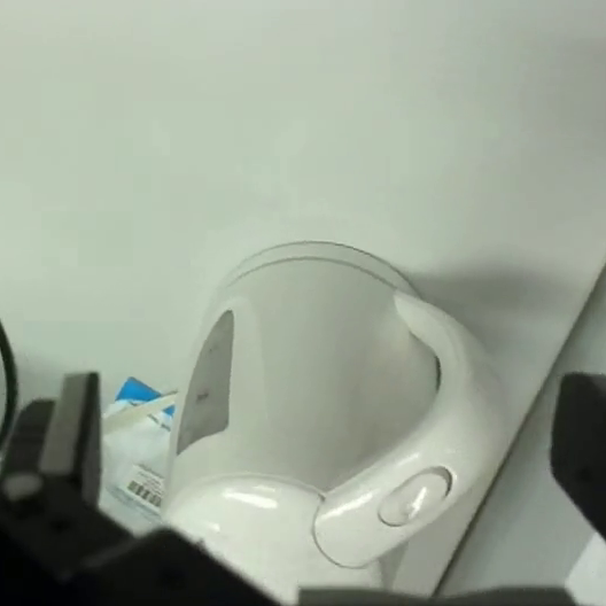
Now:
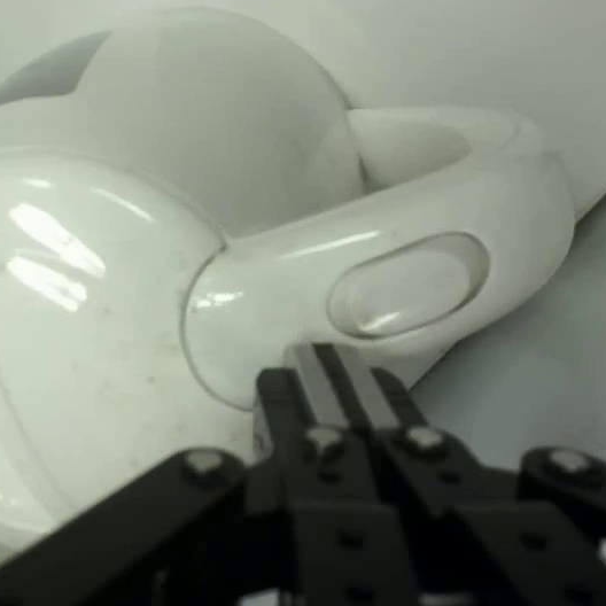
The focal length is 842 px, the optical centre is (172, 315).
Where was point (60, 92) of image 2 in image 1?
[222, 428]
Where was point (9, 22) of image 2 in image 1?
[164, 287]
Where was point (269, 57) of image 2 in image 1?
[329, 299]
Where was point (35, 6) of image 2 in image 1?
[176, 273]
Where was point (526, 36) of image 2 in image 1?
[500, 194]
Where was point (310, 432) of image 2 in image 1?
on the gripper
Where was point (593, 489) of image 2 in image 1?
on the gripper
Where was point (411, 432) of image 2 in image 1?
on the gripper
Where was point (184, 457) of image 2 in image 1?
on the gripper
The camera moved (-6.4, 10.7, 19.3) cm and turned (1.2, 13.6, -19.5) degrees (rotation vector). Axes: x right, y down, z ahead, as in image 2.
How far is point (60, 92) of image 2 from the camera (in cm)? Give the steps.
Same point in image 1: (222, 428)
Lens distortion: small
Corrected for the turn = (222, 428) rotated by (-1.2, -13.6, 19.5) degrees = (-21, 424)
Shift in y = 424 - 92 = 332 px
Pixels from centre = 424 - 315 = 109 px
Depth = (focal length * move down - pixels from centre * move ahead) / shift = (842 * 10.7 - 109 * 19.3) / 332 = (9009.4 - 2103.7) / 332 = 6905.7 / 332 = 20.8 cm
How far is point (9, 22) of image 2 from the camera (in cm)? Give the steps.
Same point in image 1: (164, 287)
Lens distortion: small
Corrected for the turn = (164, 287) rotated by (-1.2, -13.6, 19.5) degrees = (-29, 268)
Shift in y = 268 - 22 = 246 px
Pixels from centre = 268 - 315 = -47 px
Depth = (focal length * move down - pixels from centre * move ahead) / shift = (842 * 10.7 - (-47) * 19.3) / 246 = (9009.4 - (-907.1)) / 246 = 9916.5 / 246 = 40.3 cm
